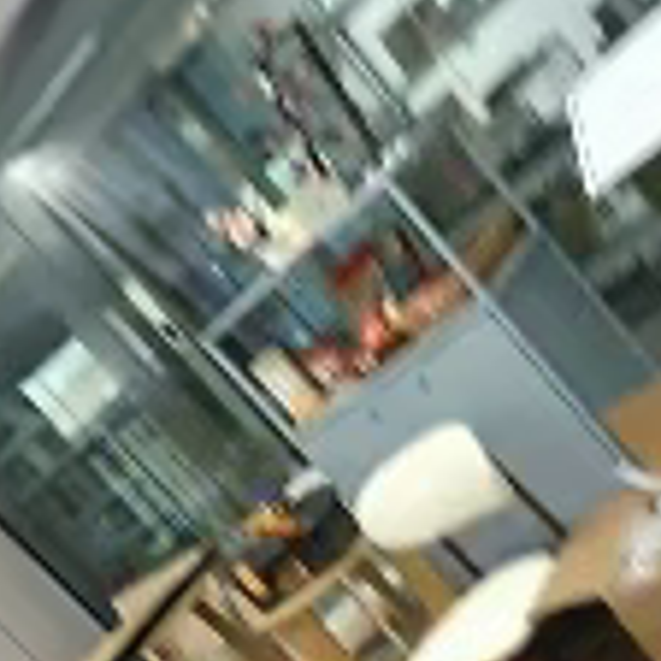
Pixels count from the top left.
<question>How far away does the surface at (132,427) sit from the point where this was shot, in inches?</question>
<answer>147.2 in</answer>
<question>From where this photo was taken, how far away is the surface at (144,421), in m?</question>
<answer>3.734 m</answer>
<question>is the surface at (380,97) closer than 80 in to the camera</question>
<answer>No</answer>
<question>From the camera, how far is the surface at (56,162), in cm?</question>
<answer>359.3 cm</answer>
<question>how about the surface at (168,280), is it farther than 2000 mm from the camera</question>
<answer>Yes</answer>
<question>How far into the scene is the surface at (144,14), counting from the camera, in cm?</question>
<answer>350.1 cm</answer>
